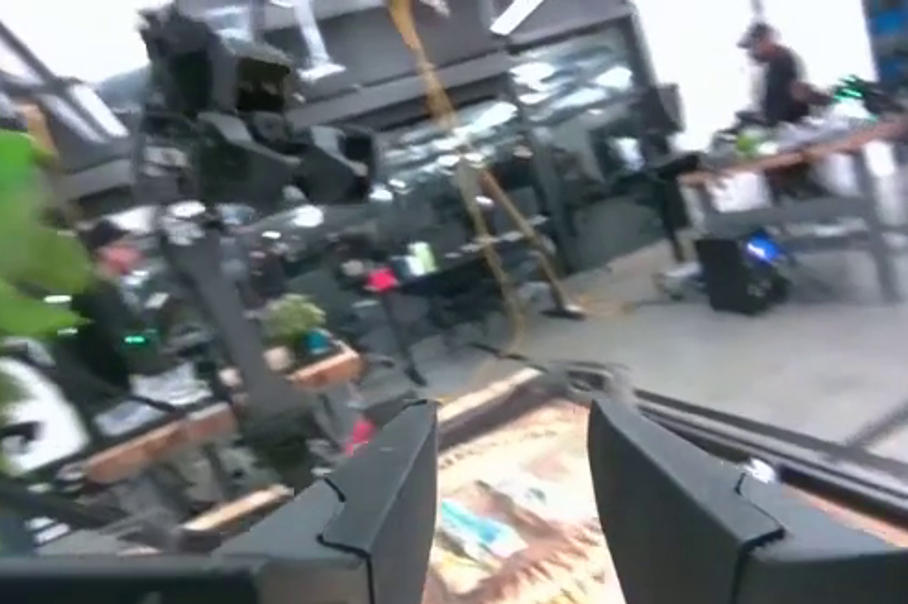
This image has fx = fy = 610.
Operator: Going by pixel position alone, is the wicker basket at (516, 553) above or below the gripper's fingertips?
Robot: below
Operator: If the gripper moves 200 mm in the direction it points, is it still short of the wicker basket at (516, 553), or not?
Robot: yes
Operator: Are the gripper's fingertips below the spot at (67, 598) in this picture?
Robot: no
